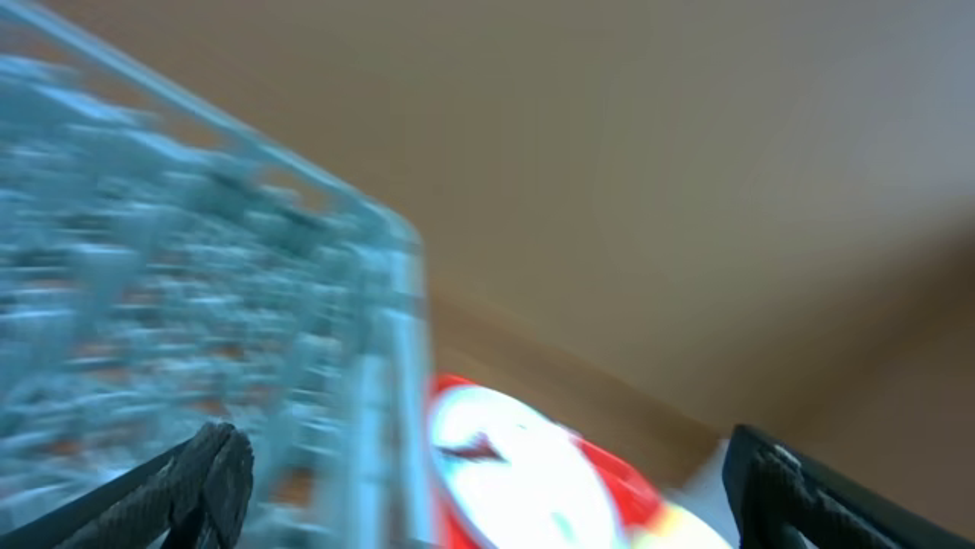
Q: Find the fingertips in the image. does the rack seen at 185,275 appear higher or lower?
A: In the image, the rack seen at 185,275 appears higher than the fingertips.
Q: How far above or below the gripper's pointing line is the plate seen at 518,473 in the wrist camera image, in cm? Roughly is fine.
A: 28 centimeters down in the wrist view.
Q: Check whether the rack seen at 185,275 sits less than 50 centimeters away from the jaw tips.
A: yes
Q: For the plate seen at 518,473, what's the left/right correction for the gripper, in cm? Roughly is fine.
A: Close to 3 centimeters right.
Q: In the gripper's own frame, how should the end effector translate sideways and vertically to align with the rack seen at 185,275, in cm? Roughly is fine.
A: Shift 22 centimeters left and 9 centimeters down.
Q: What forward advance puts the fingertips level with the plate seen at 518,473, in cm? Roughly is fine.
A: About 25 centimeters, forward only.
